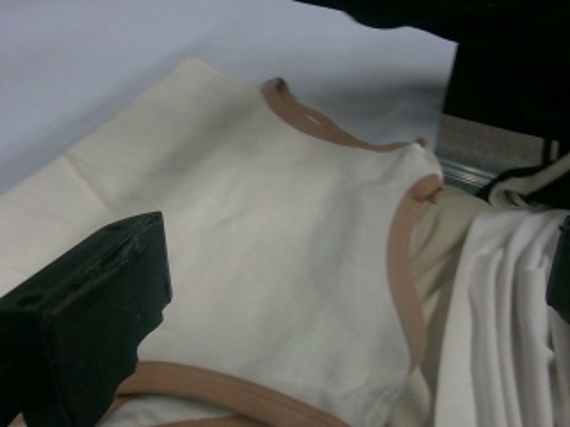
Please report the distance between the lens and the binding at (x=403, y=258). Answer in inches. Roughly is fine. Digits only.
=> 8
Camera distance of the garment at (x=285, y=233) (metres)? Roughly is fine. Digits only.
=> 0.22
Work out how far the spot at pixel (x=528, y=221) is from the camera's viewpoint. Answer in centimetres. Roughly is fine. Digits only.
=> 28
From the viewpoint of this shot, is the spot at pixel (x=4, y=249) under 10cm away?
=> Nope
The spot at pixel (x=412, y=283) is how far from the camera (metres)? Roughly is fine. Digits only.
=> 0.19
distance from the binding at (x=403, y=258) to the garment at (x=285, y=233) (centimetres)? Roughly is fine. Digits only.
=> 7
